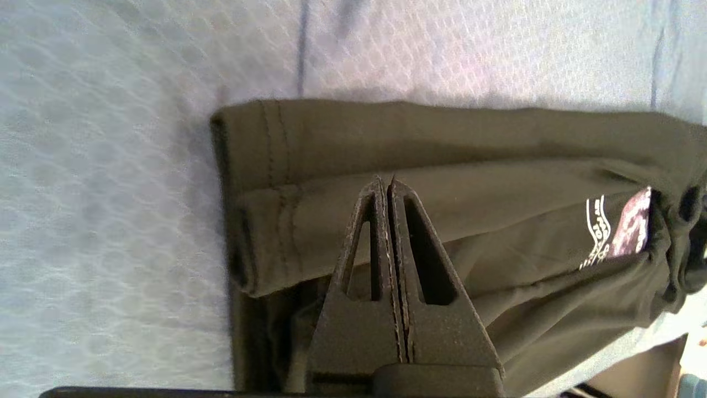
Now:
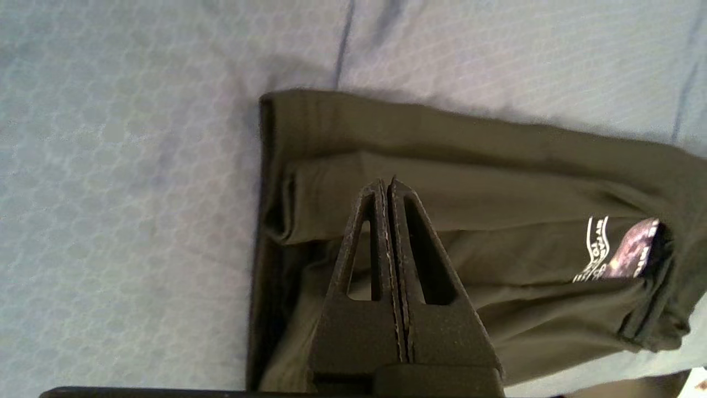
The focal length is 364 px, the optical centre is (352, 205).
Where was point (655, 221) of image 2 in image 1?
[647, 192]
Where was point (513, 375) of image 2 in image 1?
[534, 378]
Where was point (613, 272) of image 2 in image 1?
[616, 251]
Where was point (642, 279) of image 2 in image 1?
[646, 253]
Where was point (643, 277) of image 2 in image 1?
[647, 251]
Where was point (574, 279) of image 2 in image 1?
[581, 266]
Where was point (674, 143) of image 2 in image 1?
[653, 110]
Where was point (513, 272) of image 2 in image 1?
[523, 271]
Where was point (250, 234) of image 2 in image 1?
[220, 284]
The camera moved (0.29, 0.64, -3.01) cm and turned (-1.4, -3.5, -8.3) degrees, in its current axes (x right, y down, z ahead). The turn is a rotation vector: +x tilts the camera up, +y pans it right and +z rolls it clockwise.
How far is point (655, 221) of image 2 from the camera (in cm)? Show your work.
In image 1: (647, 192)
Lens distortion: small
With the camera's turn undone = (647, 192) rotated by (1.4, 3.5, 8.3) degrees = (685, 229)
Disparity in x = 685 - 655 = 30 px
Pixels from centre = 685 - 352 = 333 px
Depth = (focal length × move right - pixels from centre × move ahead) / disparity = (364 × 0.29 - 333 × (-3.01)) / 30 = (105.56 - (-1002.33)) / 30 = 1107.89 / 30 = 36.9 cm
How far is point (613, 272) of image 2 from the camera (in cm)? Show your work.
In image 1: (616, 251)
Lens distortion: small
With the camera's turn undone = (616, 251) rotated by (1.4, 3.5, 8.3) degrees = (641, 285)
Disparity in x = 641 - 613 = 28 px
Pixels from centre = 641 - 352 = 289 px
Depth = (focal length × move right - pixels from centre × move ahead) / disparity = (364 × 0.29 - 289 × (-3.01)) / 28 = (105.56 - (-869.89)) / 28 = 975.45 / 28 = 34.8 cm
